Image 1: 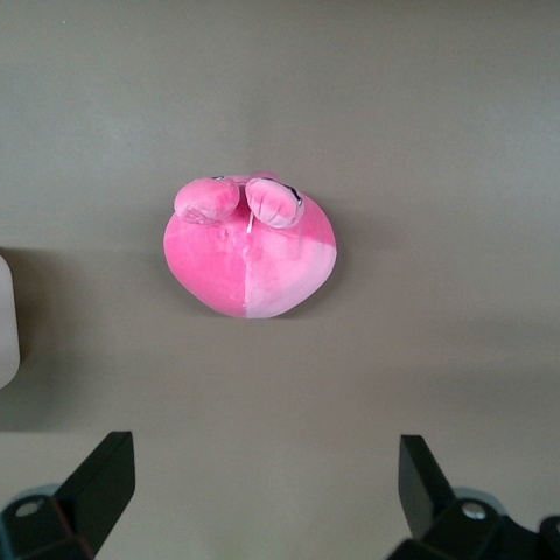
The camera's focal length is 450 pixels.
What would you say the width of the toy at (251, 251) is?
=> Side to side, the width of the toy at (251, 251) is about 18.8 centimetres.
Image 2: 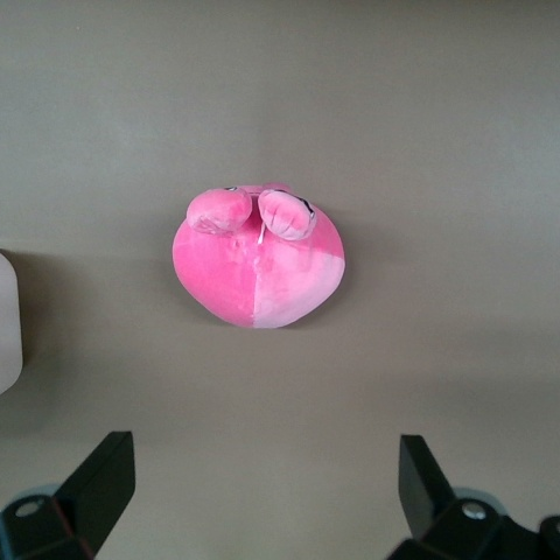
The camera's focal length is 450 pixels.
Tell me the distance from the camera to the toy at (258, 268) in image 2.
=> In camera coordinates, the toy at (258, 268) in image 2 has a depth of 43.4 centimetres.
